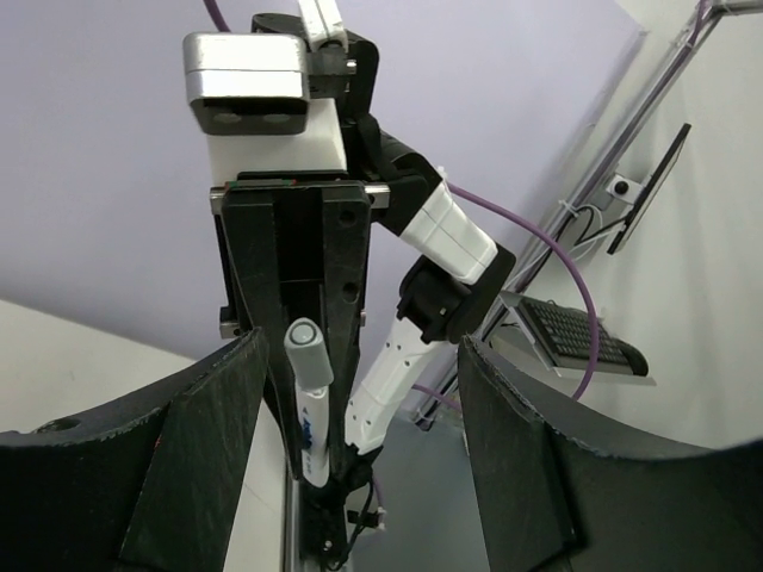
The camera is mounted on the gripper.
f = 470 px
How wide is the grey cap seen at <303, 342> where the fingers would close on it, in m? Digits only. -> 0.013
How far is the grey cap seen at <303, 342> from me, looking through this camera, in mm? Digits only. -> 156
